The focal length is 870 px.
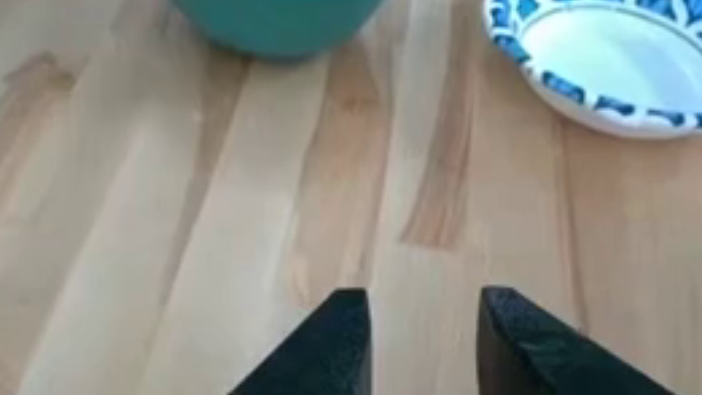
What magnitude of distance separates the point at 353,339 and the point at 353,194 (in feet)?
1.195

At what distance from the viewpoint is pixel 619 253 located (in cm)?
44.1

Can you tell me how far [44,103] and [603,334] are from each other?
314 millimetres

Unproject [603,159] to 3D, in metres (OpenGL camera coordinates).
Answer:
(0.143, 0.021, -0.493)

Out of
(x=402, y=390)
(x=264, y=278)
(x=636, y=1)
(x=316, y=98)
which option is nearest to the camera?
(x=402, y=390)

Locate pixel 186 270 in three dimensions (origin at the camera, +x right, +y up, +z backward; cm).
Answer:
(-7.5, -3.3, -40.4)

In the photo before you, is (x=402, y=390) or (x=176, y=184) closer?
(x=402, y=390)

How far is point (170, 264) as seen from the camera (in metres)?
0.406

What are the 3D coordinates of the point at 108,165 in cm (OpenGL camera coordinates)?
(-12.4, 1.7, -44.8)

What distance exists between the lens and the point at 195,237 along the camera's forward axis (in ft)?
1.377

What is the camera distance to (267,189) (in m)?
0.447

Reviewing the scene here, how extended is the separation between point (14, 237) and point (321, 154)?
15.9 cm

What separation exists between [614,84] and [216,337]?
29.9cm

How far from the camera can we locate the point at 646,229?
1.495ft

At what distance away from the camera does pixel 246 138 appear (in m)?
0.474

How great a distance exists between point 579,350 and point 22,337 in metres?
0.329

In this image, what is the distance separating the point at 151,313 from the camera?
0.385m

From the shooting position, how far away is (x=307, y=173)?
45.8 centimetres

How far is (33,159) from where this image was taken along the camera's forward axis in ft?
1.460

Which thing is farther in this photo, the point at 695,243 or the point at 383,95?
the point at 383,95

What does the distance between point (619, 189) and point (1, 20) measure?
0.375 meters

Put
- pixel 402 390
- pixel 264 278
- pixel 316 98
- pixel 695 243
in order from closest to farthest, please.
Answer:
pixel 402 390
pixel 264 278
pixel 695 243
pixel 316 98
